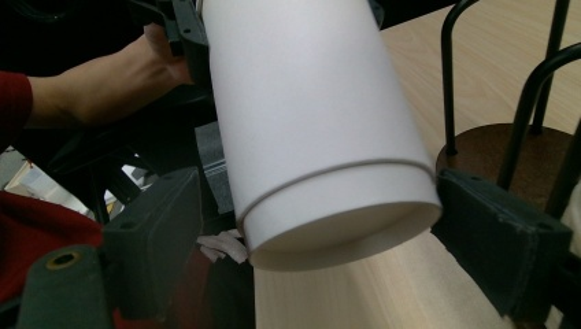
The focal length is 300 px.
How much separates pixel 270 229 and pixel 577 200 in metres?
0.126

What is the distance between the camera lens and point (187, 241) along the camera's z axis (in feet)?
0.336

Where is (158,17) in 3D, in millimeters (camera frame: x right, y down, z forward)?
(-58, -66, 131)

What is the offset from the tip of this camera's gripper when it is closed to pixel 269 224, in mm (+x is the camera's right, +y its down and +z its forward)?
(-14, 5, -45)

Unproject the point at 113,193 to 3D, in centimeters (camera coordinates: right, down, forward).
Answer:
(-89.5, 14.6, 150.2)

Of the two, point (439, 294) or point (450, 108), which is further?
point (450, 108)

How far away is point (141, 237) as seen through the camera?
0.248 ft

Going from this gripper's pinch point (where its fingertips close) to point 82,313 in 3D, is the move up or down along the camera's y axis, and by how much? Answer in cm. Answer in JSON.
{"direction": "down", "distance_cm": 2.0}

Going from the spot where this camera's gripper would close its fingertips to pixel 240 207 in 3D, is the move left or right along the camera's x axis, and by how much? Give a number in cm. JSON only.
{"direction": "left", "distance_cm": 2.1}

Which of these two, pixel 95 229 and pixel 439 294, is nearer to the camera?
pixel 439 294

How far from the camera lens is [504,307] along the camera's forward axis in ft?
0.256

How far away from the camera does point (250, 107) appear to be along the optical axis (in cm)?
7.7

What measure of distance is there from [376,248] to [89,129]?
1.381 ft

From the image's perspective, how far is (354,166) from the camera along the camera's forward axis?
0.212 ft

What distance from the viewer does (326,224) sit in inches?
2.64

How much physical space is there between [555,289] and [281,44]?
91mm

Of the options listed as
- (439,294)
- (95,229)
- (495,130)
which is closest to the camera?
(439,294)

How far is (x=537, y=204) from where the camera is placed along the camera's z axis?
0.191 metres

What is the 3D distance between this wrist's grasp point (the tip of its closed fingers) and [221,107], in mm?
46

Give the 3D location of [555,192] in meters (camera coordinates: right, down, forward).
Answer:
(0.120, 0.012, 0.133)

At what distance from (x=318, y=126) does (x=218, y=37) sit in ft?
0.157

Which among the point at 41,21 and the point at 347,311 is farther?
the point at 41,21

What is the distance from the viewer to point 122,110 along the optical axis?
354 millimetres

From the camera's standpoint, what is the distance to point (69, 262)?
2.79 inches

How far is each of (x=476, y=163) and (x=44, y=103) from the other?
1.489ft

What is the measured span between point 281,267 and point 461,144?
0.727 ft

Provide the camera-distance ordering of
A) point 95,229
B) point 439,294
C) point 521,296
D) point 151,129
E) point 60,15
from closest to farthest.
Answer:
point 521,296 < point 439,294 < point 95,229 < point 151,129 < point 60,15
